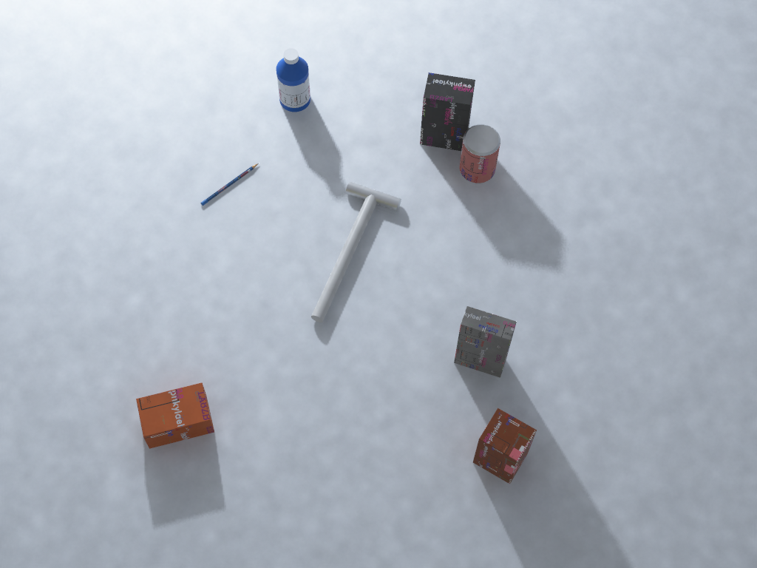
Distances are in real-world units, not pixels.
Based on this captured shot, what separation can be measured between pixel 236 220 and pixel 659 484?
0.959 metres

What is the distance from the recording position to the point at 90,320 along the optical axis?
2.204m

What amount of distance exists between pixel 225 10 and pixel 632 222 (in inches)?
39.50

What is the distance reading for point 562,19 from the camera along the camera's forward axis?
2.547m

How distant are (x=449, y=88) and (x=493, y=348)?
21.36 inches

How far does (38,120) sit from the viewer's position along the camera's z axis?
2411 mm

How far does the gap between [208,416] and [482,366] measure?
0.511 meters

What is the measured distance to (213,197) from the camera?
2325mm

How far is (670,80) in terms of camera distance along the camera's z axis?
8.118 ft

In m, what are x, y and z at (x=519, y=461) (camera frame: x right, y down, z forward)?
(0.242, 0.306, 1.979)

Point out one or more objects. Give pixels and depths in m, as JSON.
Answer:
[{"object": "can", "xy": [479, 153], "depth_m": 2.255}]

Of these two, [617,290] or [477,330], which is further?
[617,290]

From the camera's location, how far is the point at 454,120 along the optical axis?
2296mm

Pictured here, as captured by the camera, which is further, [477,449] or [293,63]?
[293,63]

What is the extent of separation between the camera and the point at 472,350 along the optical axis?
2096mm

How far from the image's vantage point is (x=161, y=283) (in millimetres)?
2241

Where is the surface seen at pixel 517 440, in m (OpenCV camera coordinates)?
(0.238, 0.267, 1.968)
